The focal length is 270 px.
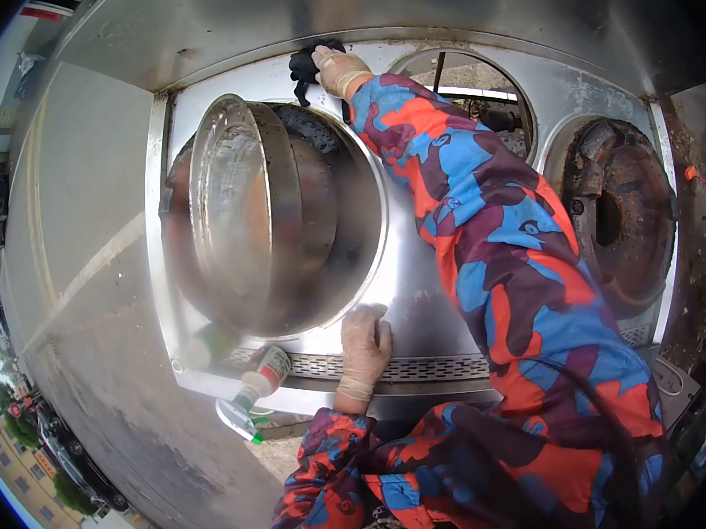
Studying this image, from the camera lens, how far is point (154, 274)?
47.7 centimetres

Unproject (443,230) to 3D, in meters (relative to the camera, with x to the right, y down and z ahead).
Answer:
(0.067, -0.025, 0.192)

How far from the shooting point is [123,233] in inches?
60.71

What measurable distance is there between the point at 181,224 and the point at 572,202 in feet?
2.221

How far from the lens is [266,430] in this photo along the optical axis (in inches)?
52.59

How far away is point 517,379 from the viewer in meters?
0.127

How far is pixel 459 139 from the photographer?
19.4 centimetres

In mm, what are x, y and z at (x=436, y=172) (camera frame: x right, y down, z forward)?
(71, -78, 213)

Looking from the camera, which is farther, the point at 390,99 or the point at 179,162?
the point at 179,162

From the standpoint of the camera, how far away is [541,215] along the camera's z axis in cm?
14.1

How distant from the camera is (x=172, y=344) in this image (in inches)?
19.79

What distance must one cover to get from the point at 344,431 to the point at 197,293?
0.369 meters

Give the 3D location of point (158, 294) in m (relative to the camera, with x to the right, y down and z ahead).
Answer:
(-0.436, 0.069, 0.487)

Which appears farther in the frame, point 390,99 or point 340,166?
point 340,166

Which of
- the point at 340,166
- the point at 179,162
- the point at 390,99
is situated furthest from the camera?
the point at 179,162

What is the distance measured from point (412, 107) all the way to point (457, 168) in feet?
0.319

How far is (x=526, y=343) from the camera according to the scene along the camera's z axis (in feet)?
0.412

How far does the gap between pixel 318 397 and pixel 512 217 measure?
1.523 feet

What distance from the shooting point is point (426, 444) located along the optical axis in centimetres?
20.3

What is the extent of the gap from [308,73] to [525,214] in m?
0.426

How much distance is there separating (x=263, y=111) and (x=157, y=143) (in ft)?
1.391

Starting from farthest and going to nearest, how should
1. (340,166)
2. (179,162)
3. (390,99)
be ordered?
(179,162)
(340,166)
(390,99)
